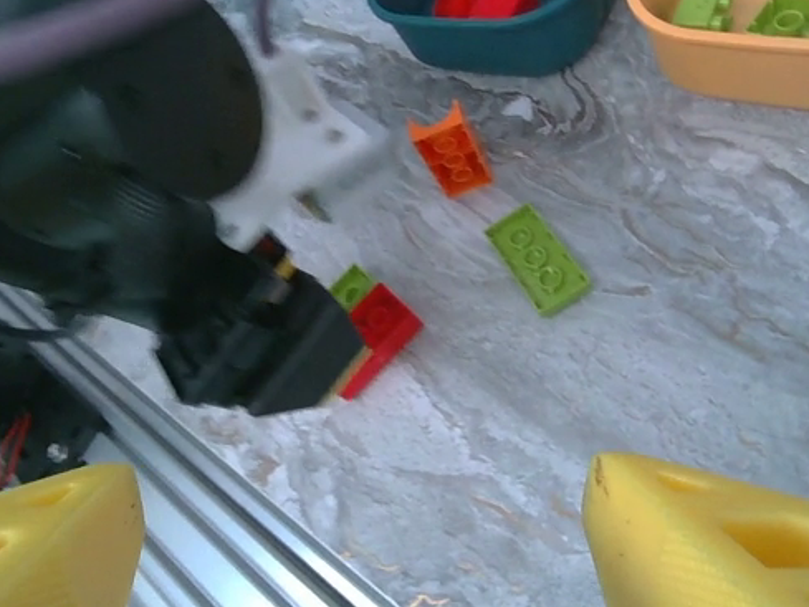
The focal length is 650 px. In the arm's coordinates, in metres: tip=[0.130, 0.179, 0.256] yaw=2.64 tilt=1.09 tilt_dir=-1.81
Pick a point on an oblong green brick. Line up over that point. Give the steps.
Oblong green brick: at (540, 262)
Spot straight below the gripper: (617, 600)
Gap right in the picture ≈ -0.002 m
Gap up in the picture ≈ 0.164 m
Picture right, in the arm's axes = (cos(yaw), sin(yaw)) = (cos(2.64), sin(2.64)) = (-0.877, 0.481)
Picture up, in the arm's axes = (-sin(yaw), cos(yaw)) = (-0.481, -0.877)
Move = gap right × picture right + gap up × picture up = -0.002 × (-0.877, 0.481) + 0.164 × (-0.481, -0.877) = (-0.077, -0.145) m
New position = tip + move = (0.130, 0.179) + (-0.077, -0.145) = (0.053, 0.034) m
Distance to move = √((-0.077)² + (-0.145)²) = 0.164 m
Lined up before the move (within 0.02 m)? 0.164 ≥ 0.02, so no
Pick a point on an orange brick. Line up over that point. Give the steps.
Orange brick: at (449, 151)
Spot straight below the gripper: (617, 600)
Gap right in the picture ≈ -0.036 m
Gap up in the picture ≈ 0.234 m
Picture right, in the arm's axes = (cos(yaw), sin(yaw)) = (cos(2.64), sin(2.64)) = (-0.877, 0.481)
Picture up, in the arm's axes = (-sin(yaw), cos(yaw)) = (-0.481, -0.877)
Move = gap right × picture right + gap up × picture up = -0.036 × (-0.877, 0.481) + 0.234 × (-0.481, -0.877) = (-0.081, -0.223) m
New position = tip + move = (0.130, 0.179) + (-0.081, -0.223) = (0.049, -0.044) m
Distance to move = √((-0.081)² + (-0.223)²) = 0.237 m
Lined up before the move (within 0.02 m)? 0.237 ≥ 0.02, so no
